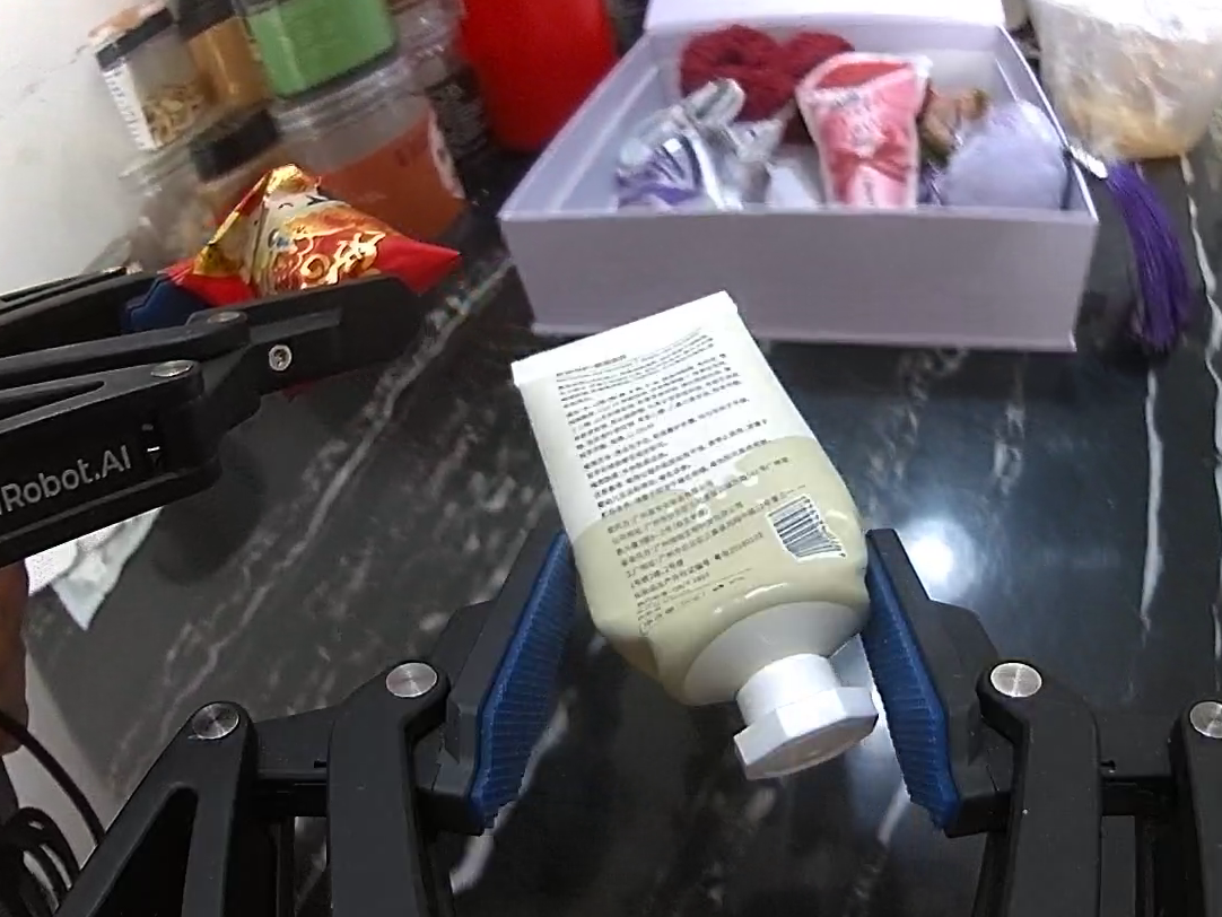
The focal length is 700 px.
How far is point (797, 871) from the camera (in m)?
0.14
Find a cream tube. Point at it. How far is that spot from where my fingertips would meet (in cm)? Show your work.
Where the fingertips would meet: at (719, 552), depth ≈ 12.9 cm
Cream tube: at (695, 491), depth ≈ 11.7 cm
Forward = object depth − fingertip depth = 11.7 − 12.9 = -1.2 cm
Right of the fingertips ≈ -0.4 cm
Down from the fingertips ≈ -1.4 cm
Straight-line distance = √(forward² + right² + down²) = √((-1.2)² + (-0.4)² + (-1.4)²) = 1.9 cm
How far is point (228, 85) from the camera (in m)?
0.34
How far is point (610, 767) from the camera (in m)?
0.16
